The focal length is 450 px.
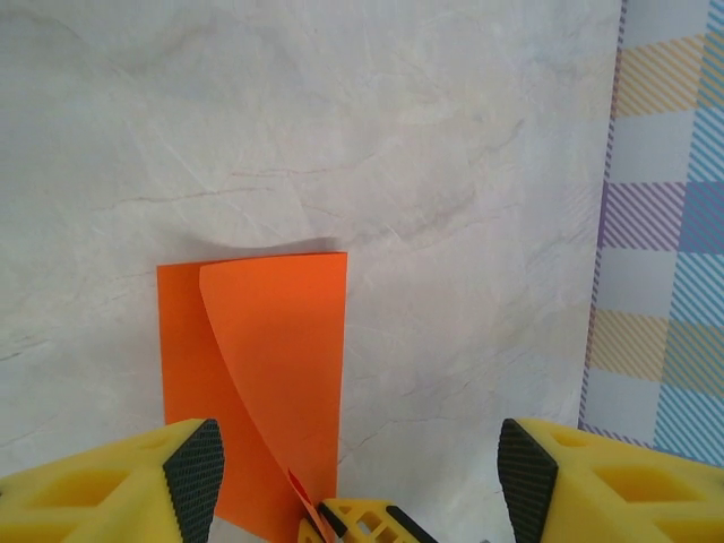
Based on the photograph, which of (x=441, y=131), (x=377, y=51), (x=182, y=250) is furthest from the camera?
(x=441, y=131)

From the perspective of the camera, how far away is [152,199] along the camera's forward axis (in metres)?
0.164

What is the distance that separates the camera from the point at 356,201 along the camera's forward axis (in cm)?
24.0

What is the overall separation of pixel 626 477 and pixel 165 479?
7.2 centimetres

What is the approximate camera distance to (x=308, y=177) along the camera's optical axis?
8.45 inches

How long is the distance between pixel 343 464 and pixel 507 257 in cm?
22.1

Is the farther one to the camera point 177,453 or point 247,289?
point 247,289

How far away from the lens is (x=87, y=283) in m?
0.151

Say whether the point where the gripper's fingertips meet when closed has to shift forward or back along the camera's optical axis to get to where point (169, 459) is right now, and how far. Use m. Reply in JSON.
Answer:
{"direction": "back", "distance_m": 0.022}

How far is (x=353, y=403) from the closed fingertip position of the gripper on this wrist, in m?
0.170

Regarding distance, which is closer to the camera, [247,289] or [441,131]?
[247,289]

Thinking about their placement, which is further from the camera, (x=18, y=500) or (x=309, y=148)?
(x=309, y=148)

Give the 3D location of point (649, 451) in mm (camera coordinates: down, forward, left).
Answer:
(29, 71, -48)

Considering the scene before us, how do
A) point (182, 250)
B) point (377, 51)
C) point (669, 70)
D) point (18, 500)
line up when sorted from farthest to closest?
point (669, 70) > point (377, 51) > point (182, 250) > point (18, 500)

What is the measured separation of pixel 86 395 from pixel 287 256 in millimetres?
98

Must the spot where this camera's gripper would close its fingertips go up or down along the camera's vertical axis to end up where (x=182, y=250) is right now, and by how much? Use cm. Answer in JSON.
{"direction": "up", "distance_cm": 4.4}

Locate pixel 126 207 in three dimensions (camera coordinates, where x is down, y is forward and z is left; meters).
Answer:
(-0.023, 0.158, 0.082)

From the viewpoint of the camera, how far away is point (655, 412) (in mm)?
595

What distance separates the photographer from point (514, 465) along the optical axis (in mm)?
85

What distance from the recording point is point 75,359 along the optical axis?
15.1cm

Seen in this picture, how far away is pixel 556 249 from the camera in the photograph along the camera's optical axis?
0.458 metres

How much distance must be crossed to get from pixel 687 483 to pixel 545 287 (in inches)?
16.29

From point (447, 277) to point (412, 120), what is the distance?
4.35 inches

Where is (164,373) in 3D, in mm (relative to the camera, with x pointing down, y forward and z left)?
(40, 175, 76)

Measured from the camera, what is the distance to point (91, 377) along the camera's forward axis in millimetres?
156

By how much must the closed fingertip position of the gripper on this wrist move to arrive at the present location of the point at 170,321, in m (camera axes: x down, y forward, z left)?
(-0.016, 0.081, 0.074)

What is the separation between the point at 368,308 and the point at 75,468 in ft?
0.643
